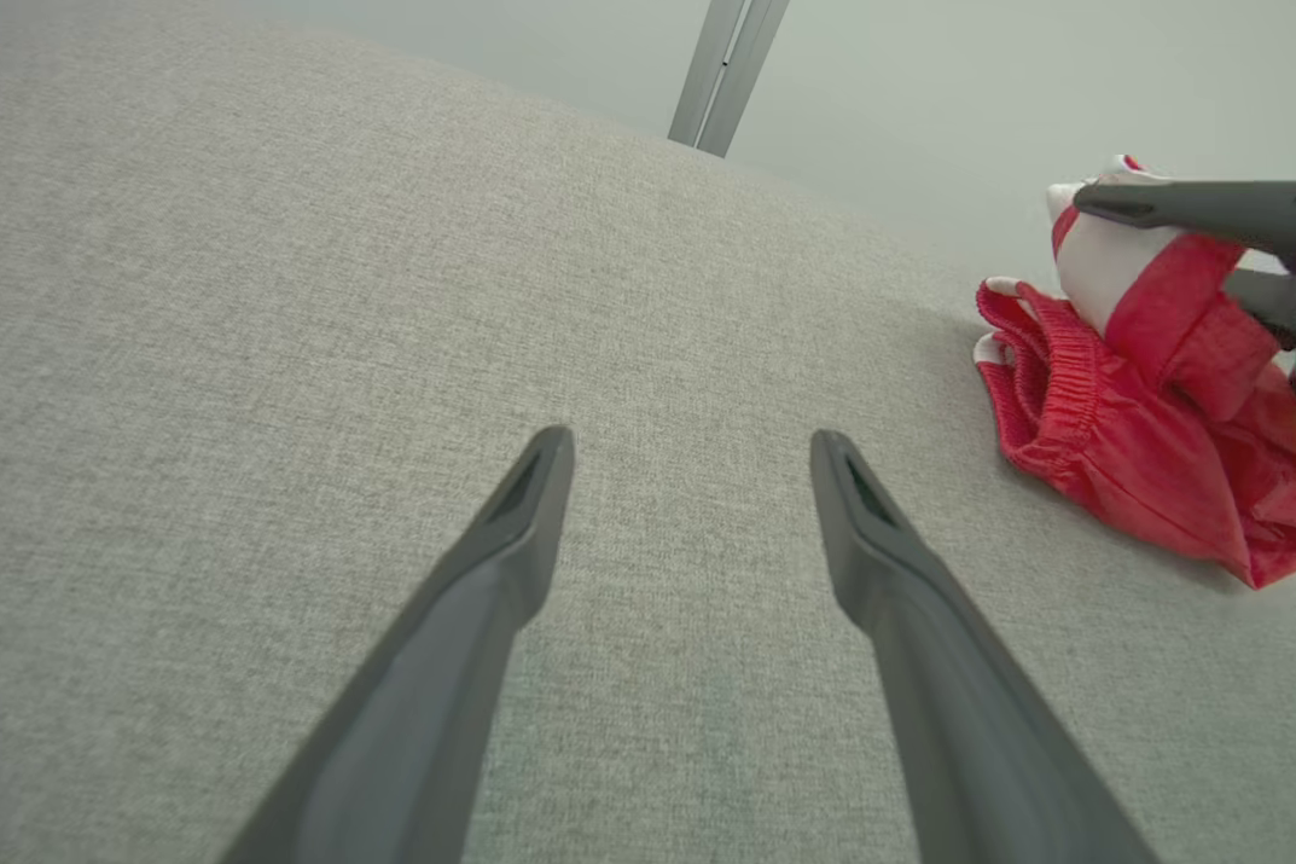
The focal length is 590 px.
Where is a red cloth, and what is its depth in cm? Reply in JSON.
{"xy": [1197, 481], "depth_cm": 21.5}
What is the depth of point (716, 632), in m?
0.160
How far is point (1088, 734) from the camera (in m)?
0.178
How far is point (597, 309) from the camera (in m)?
0.226
